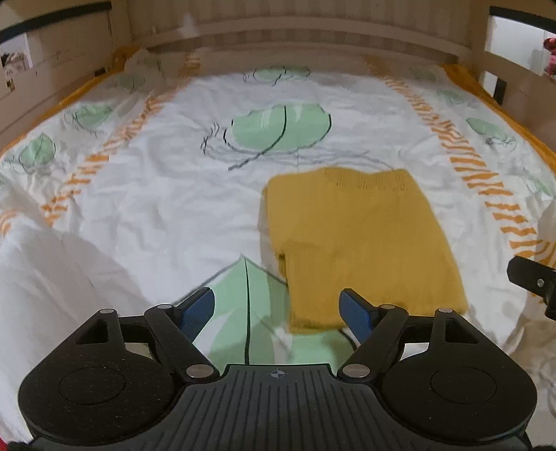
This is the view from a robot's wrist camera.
The bed sheet near [145, 194] — depth? A rough figure will do.
0.39 m
Could you figure out which of the surface at [372, 169] and the surface at [301, 215] is farther away?
the surface at [372, 169]
Would you say the surface at [86, 313] lies more than 0.4 m from where the camera is? (yes/no)
no
I want to know how far the surface at [223, 256] is from the camera. A rough figure will do.
0.29 m
closer to camera: the surface at [103, 170] or the surface at [155, 389]?
the surface at [155, 389]
Looking at this photo, what's the depth of the surface at [369, 45]? A rough figure will do.
1.02 m
